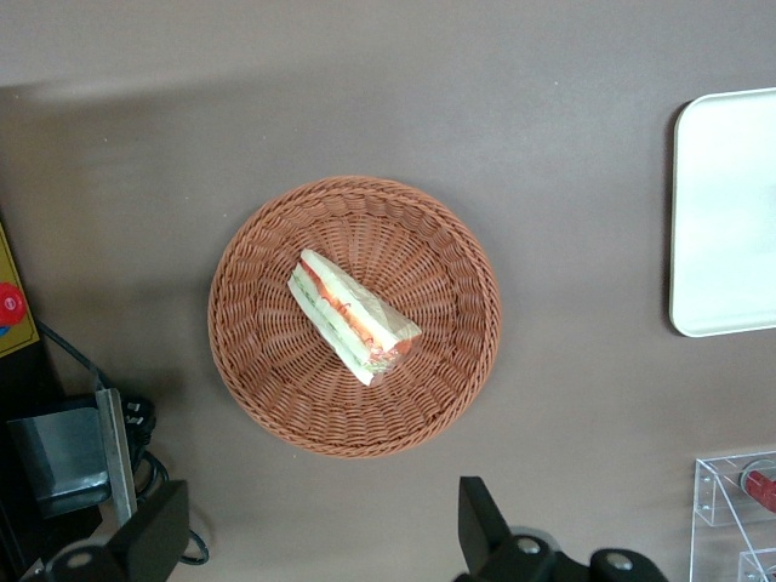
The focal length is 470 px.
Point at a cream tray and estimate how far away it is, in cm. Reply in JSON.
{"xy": [729, 230], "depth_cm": 52.5}
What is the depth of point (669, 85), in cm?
48.9
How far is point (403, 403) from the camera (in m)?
0.529
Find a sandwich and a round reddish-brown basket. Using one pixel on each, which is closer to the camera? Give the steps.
Sandwich: at (351, 318), depth ≈ 42.0 cm
Round reddish-brown basket: at (254, 364), depth ≈ 50.1 cm
Depths: 42.0 < 50.1
Answer: sandwich
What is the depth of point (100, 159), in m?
0.477
